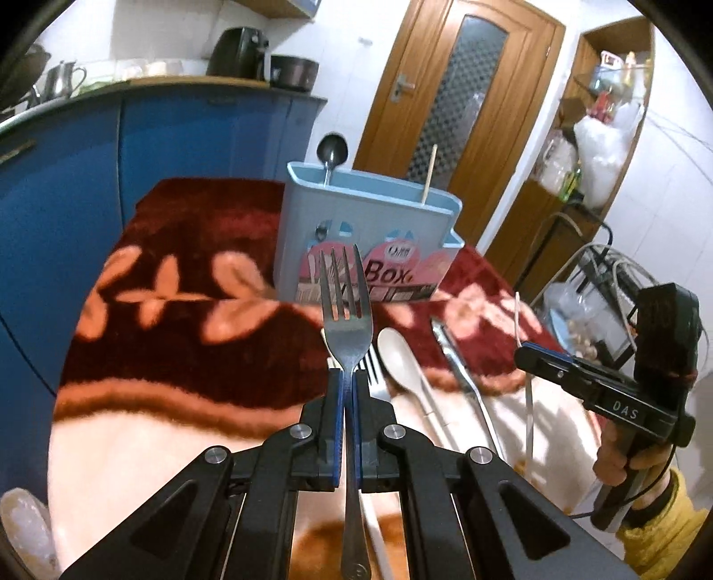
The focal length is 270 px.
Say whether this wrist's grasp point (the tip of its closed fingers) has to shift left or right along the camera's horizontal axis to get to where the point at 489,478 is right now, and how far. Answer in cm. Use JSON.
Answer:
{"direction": "right", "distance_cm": 3.6}

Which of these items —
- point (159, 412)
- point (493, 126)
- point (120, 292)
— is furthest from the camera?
point (493, 126)

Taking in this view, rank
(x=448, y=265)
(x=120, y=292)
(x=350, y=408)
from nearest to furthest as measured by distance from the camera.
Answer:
1. (x=350, y=408)
2. (x=120, y=292)
3. (x=448, y=265)

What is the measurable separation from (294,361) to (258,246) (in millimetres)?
159

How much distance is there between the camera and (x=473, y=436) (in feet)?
0.62

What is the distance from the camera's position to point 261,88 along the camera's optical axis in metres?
0.69

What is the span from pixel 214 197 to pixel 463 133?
4.620 ft

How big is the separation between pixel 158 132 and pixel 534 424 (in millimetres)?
855

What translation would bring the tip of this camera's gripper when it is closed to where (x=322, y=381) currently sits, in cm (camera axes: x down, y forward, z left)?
(2.1, 6.3, 2.0)

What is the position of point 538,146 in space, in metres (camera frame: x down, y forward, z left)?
(-0.859, 1.047, -1.021)

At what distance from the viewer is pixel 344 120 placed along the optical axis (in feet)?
4.25

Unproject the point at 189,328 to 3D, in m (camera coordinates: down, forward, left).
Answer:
(0.018, 0.190, 0.127)

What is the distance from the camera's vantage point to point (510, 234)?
1.19m

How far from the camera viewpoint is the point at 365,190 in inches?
10.07

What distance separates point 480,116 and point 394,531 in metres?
1.66

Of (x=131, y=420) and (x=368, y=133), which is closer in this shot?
(x=131, y=420)

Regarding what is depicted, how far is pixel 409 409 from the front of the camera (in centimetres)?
19.5

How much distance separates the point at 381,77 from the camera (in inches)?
43.04

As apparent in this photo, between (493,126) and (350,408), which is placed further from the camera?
(493,126)

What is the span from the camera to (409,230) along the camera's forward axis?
0.23 m

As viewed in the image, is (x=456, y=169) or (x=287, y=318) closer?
(x=287, y=318)

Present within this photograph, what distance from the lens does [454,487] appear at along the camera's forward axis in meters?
0.06

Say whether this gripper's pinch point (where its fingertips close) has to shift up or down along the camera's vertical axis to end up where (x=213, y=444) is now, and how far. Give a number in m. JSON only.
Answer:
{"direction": "down", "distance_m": 0.049}

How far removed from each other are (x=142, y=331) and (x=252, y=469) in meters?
0.17

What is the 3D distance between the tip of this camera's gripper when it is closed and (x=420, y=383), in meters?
0.10

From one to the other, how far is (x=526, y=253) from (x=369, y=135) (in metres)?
1.02

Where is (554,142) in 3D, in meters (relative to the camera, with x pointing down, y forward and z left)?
(-0.786, 0.883, -0.989)
